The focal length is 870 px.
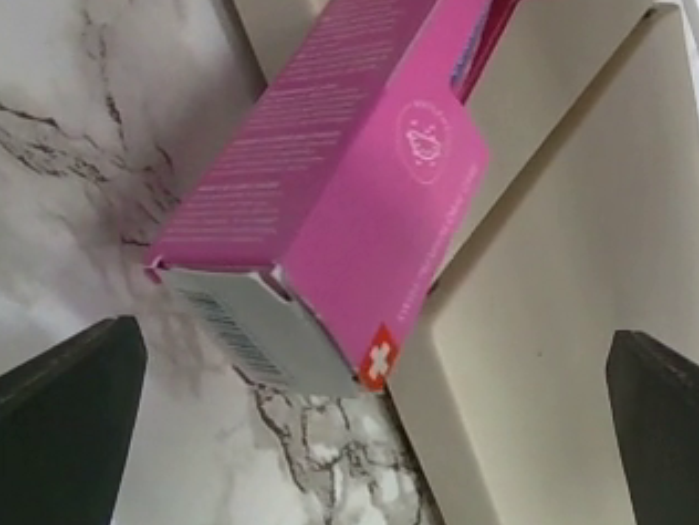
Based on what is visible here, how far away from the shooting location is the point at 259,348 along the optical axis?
15.3 cm

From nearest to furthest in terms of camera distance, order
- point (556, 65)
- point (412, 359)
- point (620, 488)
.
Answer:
point (412, 359), point (556, 65), point (620, 488)

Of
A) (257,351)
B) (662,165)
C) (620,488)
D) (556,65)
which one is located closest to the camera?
(257,351)

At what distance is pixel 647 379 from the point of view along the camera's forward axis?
0.123 metres

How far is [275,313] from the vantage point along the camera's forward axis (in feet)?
0.461

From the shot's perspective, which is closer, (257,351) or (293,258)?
(293,258)

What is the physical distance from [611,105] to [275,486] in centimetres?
19.4

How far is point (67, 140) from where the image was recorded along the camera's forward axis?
6.95 inches

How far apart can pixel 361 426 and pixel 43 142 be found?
12.5 cm

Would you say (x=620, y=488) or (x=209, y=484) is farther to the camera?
(x=620, y=488)

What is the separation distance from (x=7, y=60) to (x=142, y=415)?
79 mm

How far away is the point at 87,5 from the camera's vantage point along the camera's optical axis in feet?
0.585

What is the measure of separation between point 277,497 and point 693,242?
26.5 cm

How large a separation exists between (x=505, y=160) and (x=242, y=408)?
0.358 ft

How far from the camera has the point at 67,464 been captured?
0.124m

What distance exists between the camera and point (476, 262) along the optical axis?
0.816 feet

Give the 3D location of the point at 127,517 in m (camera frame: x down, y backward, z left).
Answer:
(0.055, -0.191, 0.048)

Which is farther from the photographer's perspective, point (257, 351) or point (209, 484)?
point (209, 484)

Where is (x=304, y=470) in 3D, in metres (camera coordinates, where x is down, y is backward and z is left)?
(0.056, -0.235, 0.012)

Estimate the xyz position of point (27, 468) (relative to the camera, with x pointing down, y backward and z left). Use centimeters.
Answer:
(2.6, -11.2, 4.0)

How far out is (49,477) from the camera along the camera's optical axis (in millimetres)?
118

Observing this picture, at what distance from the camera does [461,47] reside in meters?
0.171

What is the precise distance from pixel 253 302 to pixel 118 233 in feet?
0.192
